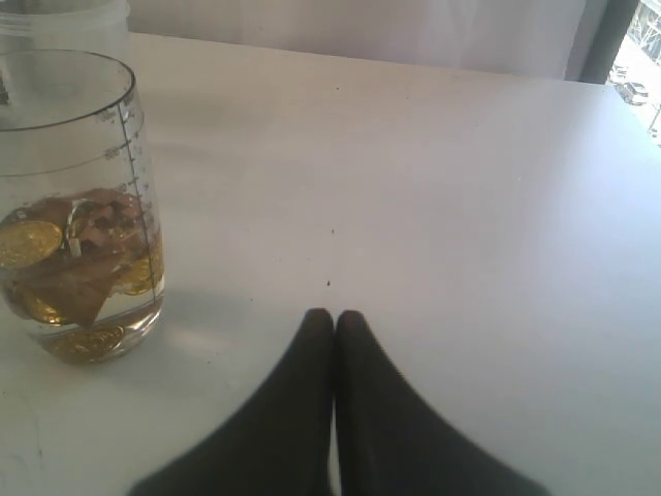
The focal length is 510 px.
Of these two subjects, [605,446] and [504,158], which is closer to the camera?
[605,446]

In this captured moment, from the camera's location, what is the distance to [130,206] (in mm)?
238

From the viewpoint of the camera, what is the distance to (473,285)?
1.154ft

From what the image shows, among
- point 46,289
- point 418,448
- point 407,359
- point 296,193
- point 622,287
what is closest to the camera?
point 418,448

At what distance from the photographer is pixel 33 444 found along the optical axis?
24.9 cm

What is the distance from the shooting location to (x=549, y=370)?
0.978 ft

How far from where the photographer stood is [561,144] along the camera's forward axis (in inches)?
20.73

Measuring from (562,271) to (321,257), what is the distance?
0.568ft

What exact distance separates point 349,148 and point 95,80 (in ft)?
0.930

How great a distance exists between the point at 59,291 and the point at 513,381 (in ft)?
0.800

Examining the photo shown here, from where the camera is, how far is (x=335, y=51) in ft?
2.374

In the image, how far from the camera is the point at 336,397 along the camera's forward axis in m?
0.090

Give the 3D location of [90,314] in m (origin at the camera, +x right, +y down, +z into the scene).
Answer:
(-0.121, 0.045, 0.259)

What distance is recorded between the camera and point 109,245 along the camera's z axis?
0.240 meters

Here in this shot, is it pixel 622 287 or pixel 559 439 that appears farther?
pixel 622 287

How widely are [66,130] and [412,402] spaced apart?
0.591 ft

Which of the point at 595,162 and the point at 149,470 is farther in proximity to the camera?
the point at 595,162

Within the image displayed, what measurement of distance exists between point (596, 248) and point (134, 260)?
33.0cm

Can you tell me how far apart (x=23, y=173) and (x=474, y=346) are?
0.828 feet

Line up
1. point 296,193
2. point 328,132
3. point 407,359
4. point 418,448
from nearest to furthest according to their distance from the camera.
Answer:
point 418,448, point 407,359, point 296,193, point 328,132

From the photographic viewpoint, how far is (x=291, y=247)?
1.232ft

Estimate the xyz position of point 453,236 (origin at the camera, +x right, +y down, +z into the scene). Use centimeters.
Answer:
(9.7, 0.8, 39.6)

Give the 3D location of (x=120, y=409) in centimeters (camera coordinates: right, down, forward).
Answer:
(-10.8, 9.5, 26.6)
